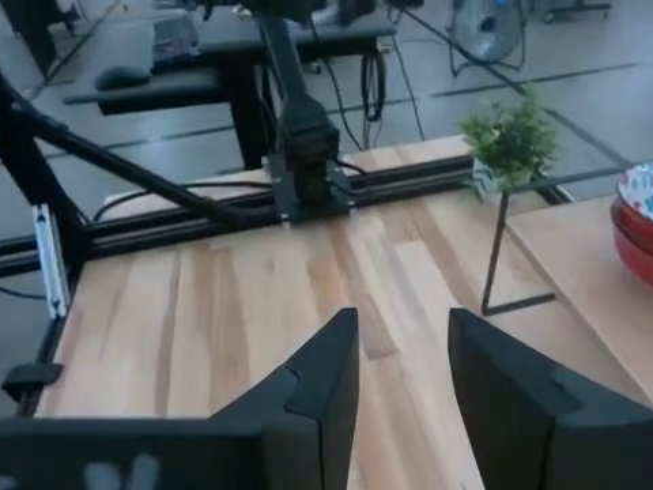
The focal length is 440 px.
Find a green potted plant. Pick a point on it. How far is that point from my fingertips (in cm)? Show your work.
Where the fingertips would meet: pixel (403, 322), depth ~ 10.9 cm
Green potted plant: pixel (509, 131), depth ~ 63.8 cm
Ahead = object depth - fingertip depth = 63.8 - 10.9 = 52.9 cm
Right of the fingertips ~ 20.5 cm
Down from the fingertips ~ -18.7 cm
Total distance = sqrt(ahead**2 + right**2 + down**2) = sqrt(52.9**2 + 20.5**2 + (-18.7)**2) = 59.7 cm
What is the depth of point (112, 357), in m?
0.523
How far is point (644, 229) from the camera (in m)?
0.316
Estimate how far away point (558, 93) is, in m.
2.935
